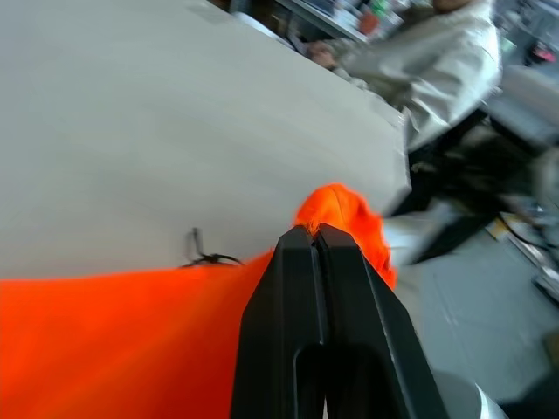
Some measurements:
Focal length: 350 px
Q: Depth check: which is nearer the camera, pixel (48, 395) or the light jacket seen at (437, 70)?
A: Pixel (48, 395)
Q: Depth check: which is nearer the camera, pixel (384, 106) or pixel (269, 284)?
A: Pixel (269, 284)
Q: Find which of pixel (182, 242) and pixel (71, 374) lies farther from the camera.
A: Pixel (182, 242)
